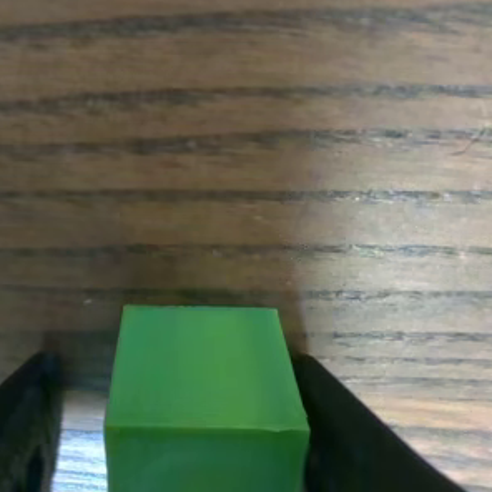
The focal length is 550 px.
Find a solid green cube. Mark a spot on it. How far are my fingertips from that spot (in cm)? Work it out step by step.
Where the fingertips would meet: at (172, 384), depth ≈ 9.9 cm
Solid green cube: at (208, 428), depth ≈ 6.9 cm
Forward = object depth - fingertip depth = 6.9 - 9.9 = -3.0 cm
Right of the fingertips ≈ 0.5 cm
Down from the fingertips ≈ -0.4 cm
Distance = √(forward² + right² + down²) = √((-3.0)² + 0.5² + (-0.4)²) = 3.1 cm
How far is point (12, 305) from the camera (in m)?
0.09
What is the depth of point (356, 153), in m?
0.08
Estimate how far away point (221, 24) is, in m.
0.08
